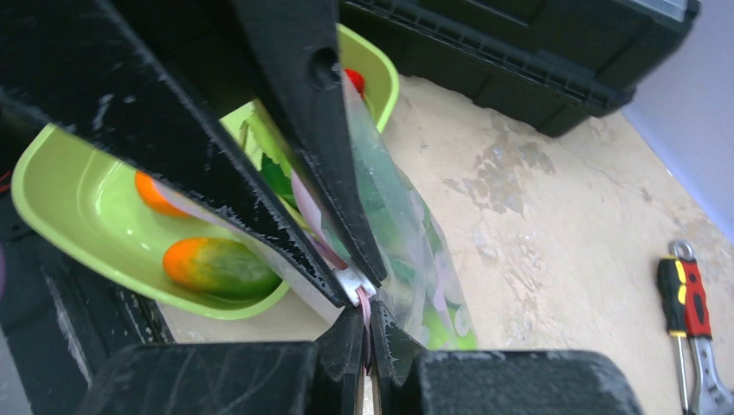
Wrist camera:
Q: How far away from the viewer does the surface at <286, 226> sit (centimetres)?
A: Around 10.1 centimetres.
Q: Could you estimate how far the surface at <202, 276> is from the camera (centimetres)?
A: Around 35.5 centimetres.
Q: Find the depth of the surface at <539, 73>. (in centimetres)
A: Around 44.0 centimetres.
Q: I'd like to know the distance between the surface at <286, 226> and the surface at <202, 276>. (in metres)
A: Around 0.295 metres.
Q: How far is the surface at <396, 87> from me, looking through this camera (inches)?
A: Around 17.1 inches.
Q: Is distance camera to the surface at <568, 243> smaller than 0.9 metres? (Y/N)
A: Y.
